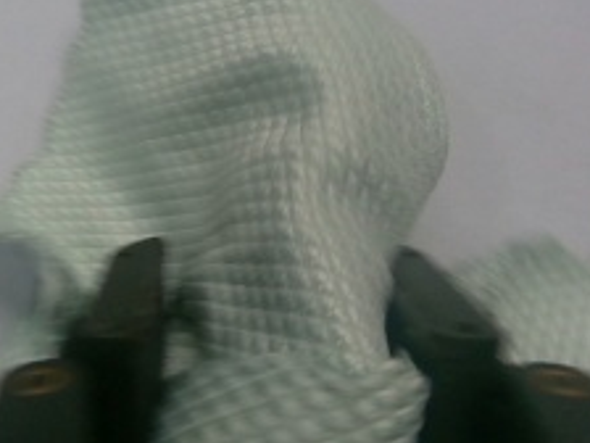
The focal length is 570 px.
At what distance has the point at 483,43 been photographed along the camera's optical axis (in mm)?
152

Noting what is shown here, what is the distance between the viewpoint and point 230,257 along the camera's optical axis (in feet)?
0.286

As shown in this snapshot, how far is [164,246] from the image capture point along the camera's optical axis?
0.314 feet

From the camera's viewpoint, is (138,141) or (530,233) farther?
(530,233)

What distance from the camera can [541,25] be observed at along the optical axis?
6.15 inches

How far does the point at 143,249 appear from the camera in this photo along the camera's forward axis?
9.5 cm

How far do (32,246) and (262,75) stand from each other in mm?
50

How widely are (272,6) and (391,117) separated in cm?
2.8

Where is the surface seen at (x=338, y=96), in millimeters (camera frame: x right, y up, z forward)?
(7, 20, 96)

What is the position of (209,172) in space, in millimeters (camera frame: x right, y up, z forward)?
(-15, 8, 99)

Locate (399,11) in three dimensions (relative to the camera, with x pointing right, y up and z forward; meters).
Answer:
(0.026, 0.053, 0.154)

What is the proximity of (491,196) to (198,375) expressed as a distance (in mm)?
85

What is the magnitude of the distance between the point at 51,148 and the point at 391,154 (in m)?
0.067

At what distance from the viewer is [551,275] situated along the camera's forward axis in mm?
115

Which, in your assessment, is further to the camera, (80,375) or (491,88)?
(491,88)

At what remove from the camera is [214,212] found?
0.094 metres

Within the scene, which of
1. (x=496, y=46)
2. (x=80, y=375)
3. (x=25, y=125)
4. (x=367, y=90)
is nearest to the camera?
(x=80, y=375)

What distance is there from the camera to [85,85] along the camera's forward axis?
0.117 m

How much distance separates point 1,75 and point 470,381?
12.6cm

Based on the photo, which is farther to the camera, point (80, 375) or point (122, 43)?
point (122, 43)

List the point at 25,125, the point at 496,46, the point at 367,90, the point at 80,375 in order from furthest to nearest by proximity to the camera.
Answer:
1. the point at 496,46
2. the point at 25,125
3. the point at 367,90
4. the point at 80,375

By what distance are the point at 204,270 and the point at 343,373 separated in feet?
0.094

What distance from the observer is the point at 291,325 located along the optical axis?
79 millimetres
